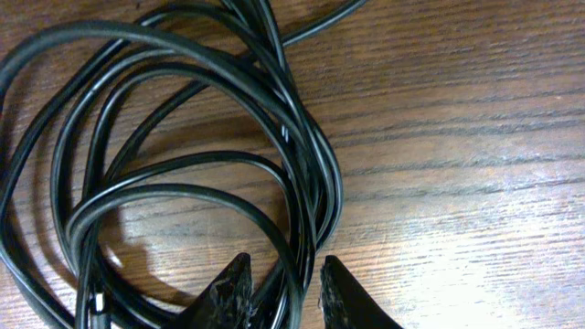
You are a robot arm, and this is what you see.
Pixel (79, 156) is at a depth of 10 centimetres.
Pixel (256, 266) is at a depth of 11 centimetres.
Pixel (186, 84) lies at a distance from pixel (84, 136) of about 4 centimetres.
